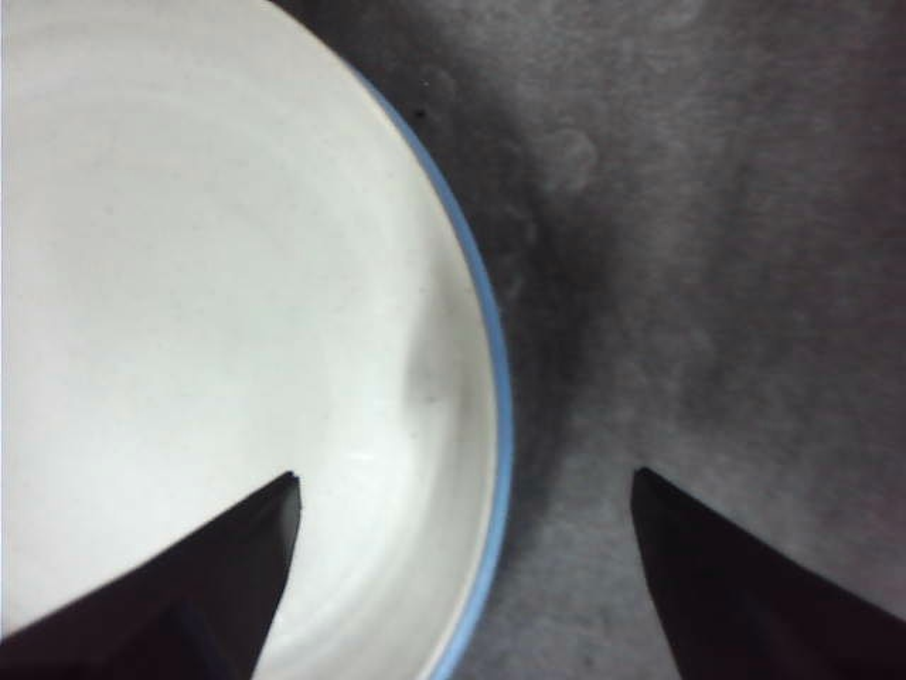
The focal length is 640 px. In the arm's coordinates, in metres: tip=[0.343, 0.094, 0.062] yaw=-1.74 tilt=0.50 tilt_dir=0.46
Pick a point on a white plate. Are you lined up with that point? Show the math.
White plate: pixel (198, 310)
Going straight down, the gripper lands at: (485, 480)
Gap right in the image: about -0.084 m
Gap up in the image: about 0.037 m
Image right, in the arm's axes = (cos(yaw), sin(yaw)) = (cos(-1.74), sin(-1.74)) = (-0.168, -0.986)
Image up, in the arm's axes = (-sin(yaw), cos(yaw)) = (0.986, -0.168)
Move = gap right * image right + gap up * image up = -0.084 * (-0.168, -0.986) + 0.037 * (0.986, -0.168) = (0.051, 0.077) m
New position = tip + move = (0.343, 0.094) + (0.051, 0.077) = (0.394, 0.171) m
Distance to move = sqrt(0.051^2 + 0.077^2) = 0.092 m
Lined up (within 0.02 m)? 0.092 >= 0.02, so no
